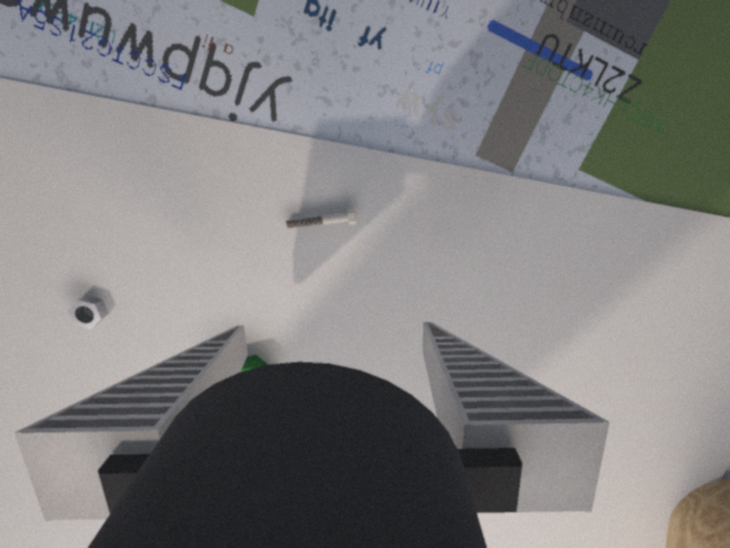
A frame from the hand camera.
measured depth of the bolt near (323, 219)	184 mm.
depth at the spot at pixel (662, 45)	174 mm.
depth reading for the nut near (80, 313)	195 mm.
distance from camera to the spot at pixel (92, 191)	182 mm.
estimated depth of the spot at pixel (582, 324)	210 mm.
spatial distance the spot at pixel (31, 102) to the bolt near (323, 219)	127 mm.
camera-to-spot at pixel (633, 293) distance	206 mm.
